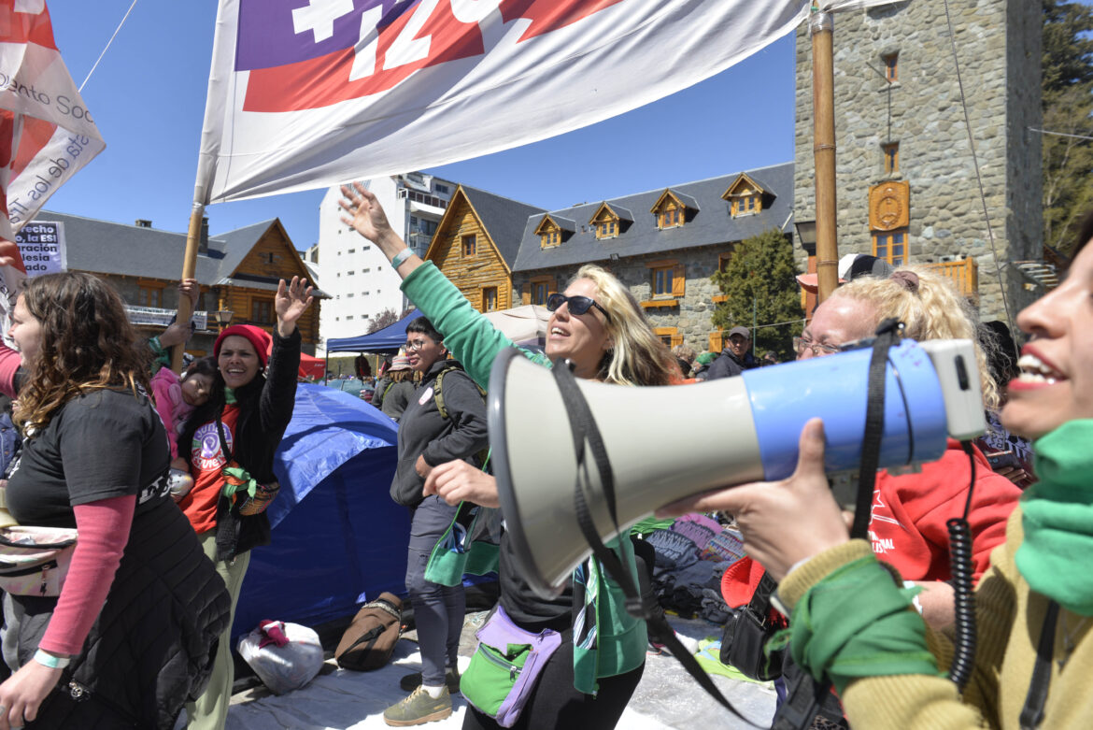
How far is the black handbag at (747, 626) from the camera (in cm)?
169.6
